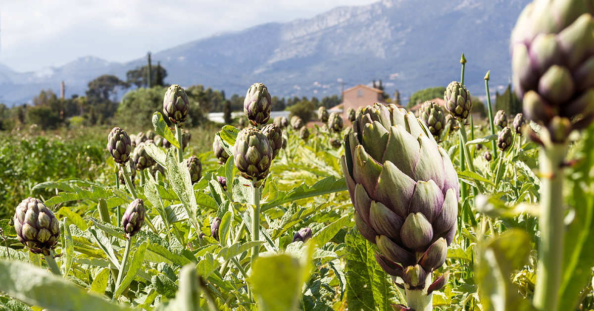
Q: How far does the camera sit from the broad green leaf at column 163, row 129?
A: 1.126 meters
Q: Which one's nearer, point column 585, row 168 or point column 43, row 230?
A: point column 585, row 168
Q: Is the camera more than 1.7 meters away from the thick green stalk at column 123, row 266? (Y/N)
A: N
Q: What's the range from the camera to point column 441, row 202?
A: 0.764 meters
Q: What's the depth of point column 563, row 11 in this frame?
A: 0.449 meters
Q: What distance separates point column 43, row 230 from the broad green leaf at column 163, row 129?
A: 0.364 meters
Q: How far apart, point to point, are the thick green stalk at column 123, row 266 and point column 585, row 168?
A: 0.656 meters
